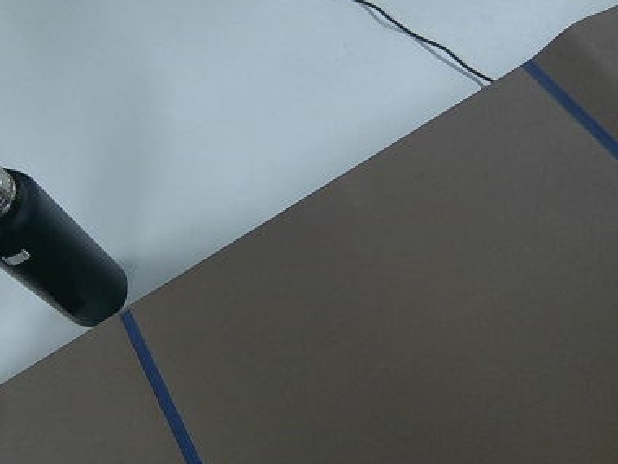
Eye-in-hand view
The depth of the point at column 542, row 329 is 54.2 cm.
The point at column 160, row 144 sits 83.1 cm from the camera.
From the lens, the point at column 20, row 69 is about 93.1 cm away.
Of the point at column 205, row 33 and the point at column 30, row 204, the one nearer the lens is the point at column 30, row 204.
The distance from the camera to the point at column 441, row 13 exceeds that to the point at column 545, row 132 by 21.8 cm.
